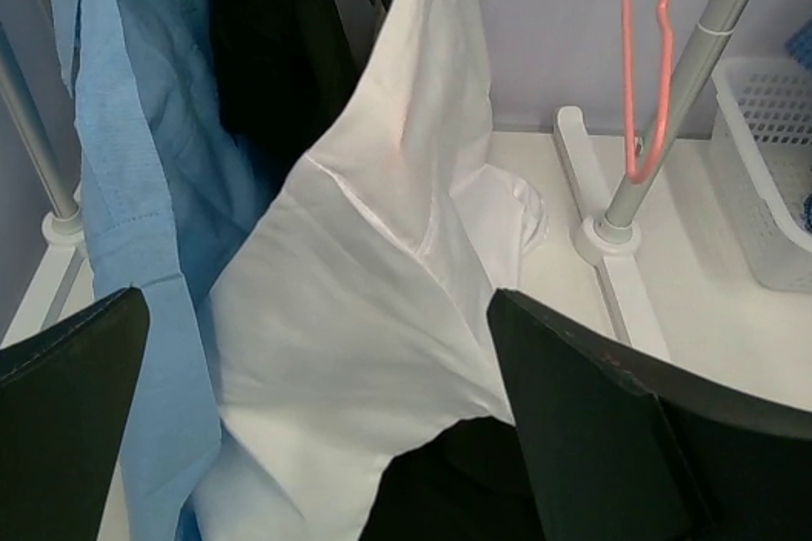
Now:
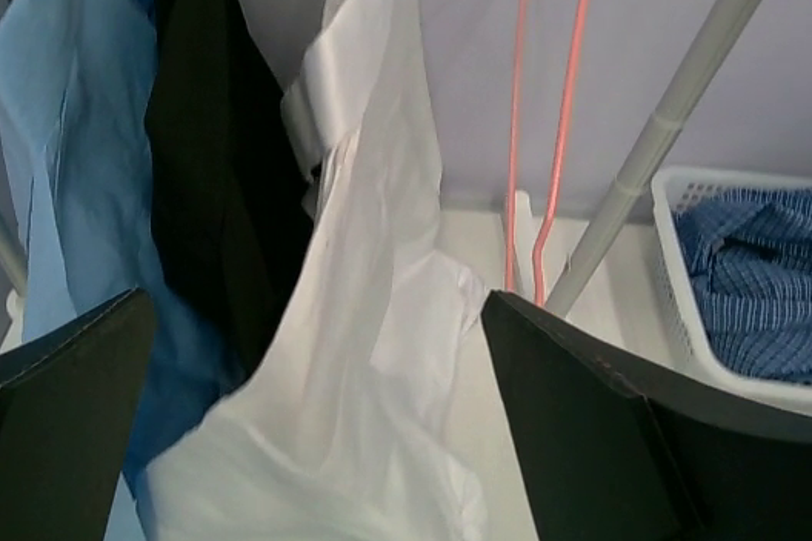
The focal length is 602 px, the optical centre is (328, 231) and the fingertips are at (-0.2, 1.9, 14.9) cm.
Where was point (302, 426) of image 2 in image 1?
[398, 182]
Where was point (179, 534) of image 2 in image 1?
[245, 378]
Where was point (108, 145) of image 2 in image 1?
out of view
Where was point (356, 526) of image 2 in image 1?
[455, 352]
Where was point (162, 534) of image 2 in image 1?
[226, 380]
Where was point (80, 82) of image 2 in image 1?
out of view
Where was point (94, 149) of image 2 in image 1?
out of view
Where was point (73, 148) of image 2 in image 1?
out of view
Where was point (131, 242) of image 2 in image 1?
[184, 70]
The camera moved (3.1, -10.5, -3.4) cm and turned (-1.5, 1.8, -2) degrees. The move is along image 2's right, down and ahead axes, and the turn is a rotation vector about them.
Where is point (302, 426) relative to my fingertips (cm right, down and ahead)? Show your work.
Match in image 1: (398, 182)
Lens distortion: small
With the camera's turn undone = (398, 182) rotated by (1.5, -1.8, 2) degrees = (381, 168)
Disparity in y = 168 − 426 = -258 px
Pixels from centre = 168 − 231 = -63 px
Depth = (focal length × move down − pixels from centre × move ahead) / disparity = (602 × (-10.5) − (-63) × (-3.4)) / (-258) = (-6321 − 214.2) / (-258) = -6535.2 / (-258) = 25.3 cm
Right of the camera = (x − centre x) × depth / focal length = (302 − 328) × 25.3 / 602 = -1.1 cm
Down from the camera = (y − centre y) × depth / focal length = (426 − 231) × 25.3 / 602 = 8.2 cm
Offset = (right, down, depth) − fingertips = (-1.1, 8.2, 25.3) − (-0.2, 1.9, 14.9) = (-0.9, 6.3, 10.4) cm
Between the fingers? no
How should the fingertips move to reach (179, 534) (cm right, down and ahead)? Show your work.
Match in image 1: (245, 378)
Lens distortion: small
With the camera's turn undone = (245, 378) rotated by (1.5, -1.8, 2) degrees = (221, 359)
Disparity in y = 359 − 534 = -175 px
Pixels from centre = 359 − 231 = 128 px
Depth = (focal length × move down − pixels from centre × move ahead) / disparity = (602 × (-10.5) − 128 × (-3.4)) / (-175) = (-6321 − (-435.2)) / (-175) = -5885.8 / (-175) = 33.6 cm
Right of the camera ≈ -8.4 cm
Down from the camera ≈ 17.1 cm
Offset = (right, down, depth) − fingertips = (-8.4, 17.1, 33.6) − (-0.2, 1.9, 14.9) = (-8.2, 15.2, 18.7) cm
Between the fingers? no
